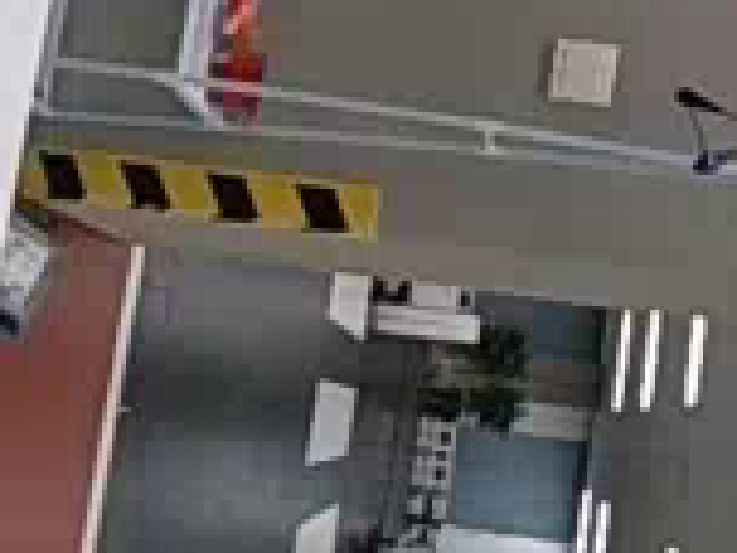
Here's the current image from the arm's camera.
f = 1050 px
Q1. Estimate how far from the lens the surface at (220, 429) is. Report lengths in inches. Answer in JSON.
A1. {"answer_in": 176.6}

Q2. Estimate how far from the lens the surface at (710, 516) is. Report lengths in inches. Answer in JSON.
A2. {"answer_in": 290.6}

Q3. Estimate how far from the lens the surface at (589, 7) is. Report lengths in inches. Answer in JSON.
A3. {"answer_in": 82.9}

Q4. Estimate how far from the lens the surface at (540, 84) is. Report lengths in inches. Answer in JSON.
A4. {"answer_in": 82.4}

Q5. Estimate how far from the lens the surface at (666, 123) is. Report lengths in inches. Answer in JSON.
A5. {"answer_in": 80.8}

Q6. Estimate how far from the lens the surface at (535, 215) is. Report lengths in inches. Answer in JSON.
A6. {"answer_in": 81.0}

